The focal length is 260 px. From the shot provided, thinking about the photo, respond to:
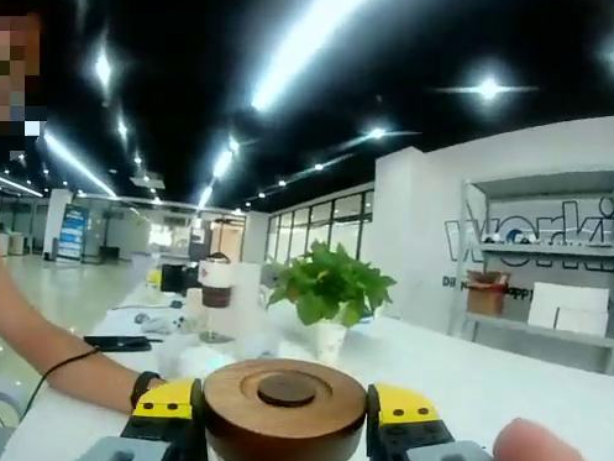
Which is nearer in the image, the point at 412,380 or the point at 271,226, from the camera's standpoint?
the point at 412,380

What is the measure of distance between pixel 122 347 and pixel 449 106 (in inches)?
127.54

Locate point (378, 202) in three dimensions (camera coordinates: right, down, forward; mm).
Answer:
(972, -397, 3473)

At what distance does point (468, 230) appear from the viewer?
2193 millimetres

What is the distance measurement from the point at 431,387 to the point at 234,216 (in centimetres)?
629.8

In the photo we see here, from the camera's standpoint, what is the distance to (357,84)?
2.449 meters

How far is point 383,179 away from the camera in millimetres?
3428

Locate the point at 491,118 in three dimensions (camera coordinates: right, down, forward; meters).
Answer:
(2.050, -1.318, 2.205)

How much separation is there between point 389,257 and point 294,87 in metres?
2.292

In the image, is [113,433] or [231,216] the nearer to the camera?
[113,433]

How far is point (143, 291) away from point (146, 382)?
36.84 inches

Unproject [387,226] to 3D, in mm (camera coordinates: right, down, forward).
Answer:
(1028, -61, 3261)

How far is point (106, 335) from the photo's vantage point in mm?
448

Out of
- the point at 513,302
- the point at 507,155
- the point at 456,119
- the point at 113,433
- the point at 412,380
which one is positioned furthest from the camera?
the point at 456,119

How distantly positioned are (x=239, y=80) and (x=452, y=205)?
8.799ft

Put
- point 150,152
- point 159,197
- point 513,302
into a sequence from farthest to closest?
1. point 159,197
2. point 150,152
3. point 513,302

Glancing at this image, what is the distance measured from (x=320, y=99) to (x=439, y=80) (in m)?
1.349

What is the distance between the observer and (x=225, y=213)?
20.970 ft

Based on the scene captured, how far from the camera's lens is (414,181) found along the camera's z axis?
297.9cm

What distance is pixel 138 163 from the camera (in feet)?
13.914

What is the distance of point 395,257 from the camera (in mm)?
3055

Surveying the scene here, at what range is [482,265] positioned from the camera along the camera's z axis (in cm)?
212.0
